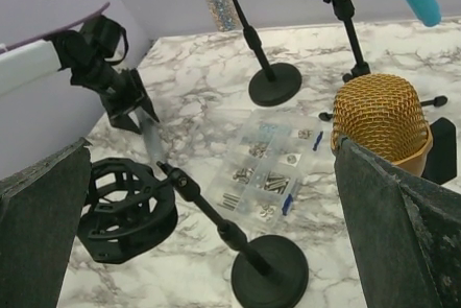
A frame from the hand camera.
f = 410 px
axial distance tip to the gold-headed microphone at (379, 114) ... 3.3 cm
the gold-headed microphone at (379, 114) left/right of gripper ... right
